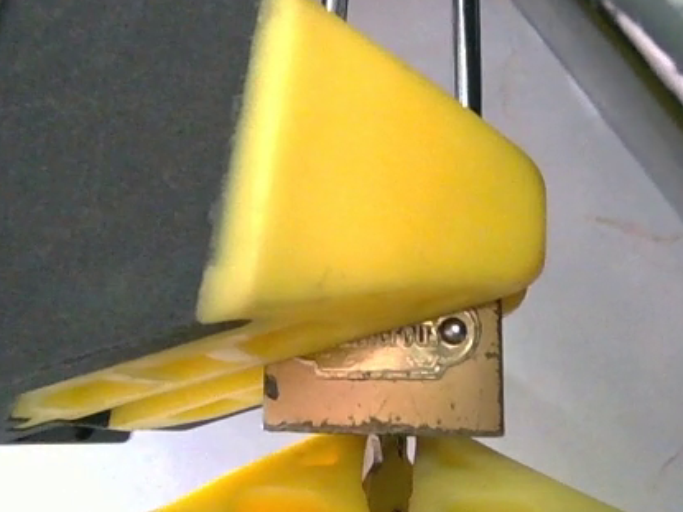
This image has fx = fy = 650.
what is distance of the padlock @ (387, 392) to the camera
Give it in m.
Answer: 0.076 meters.
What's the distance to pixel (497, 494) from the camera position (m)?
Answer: 0.072 meters.
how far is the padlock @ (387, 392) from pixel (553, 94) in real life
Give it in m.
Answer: 0.094 meters.
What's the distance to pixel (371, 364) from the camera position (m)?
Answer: 0.077 meters.
